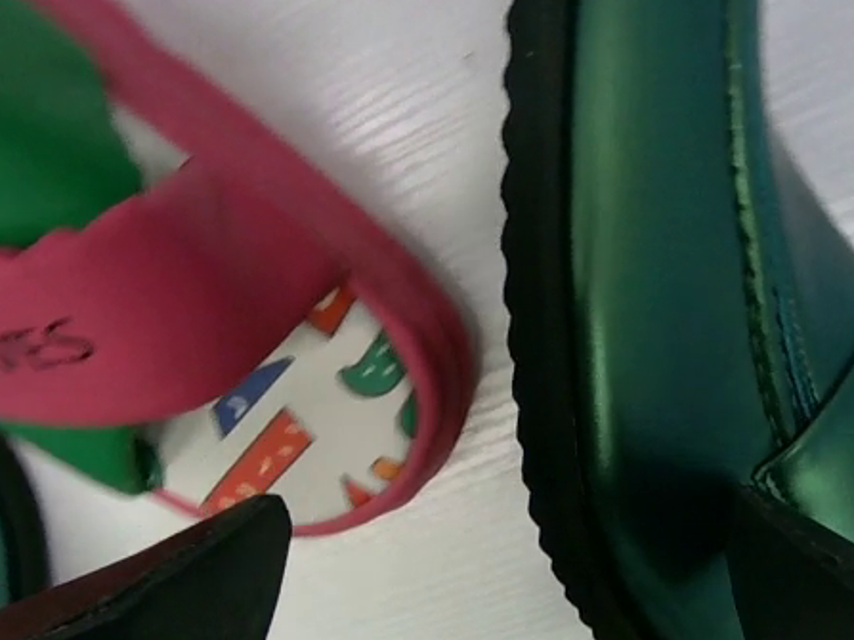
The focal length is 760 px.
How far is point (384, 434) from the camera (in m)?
0.199
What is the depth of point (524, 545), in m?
0.250
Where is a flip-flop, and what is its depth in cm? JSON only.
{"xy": [205, 331], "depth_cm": 15.1}
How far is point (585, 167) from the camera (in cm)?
11.7
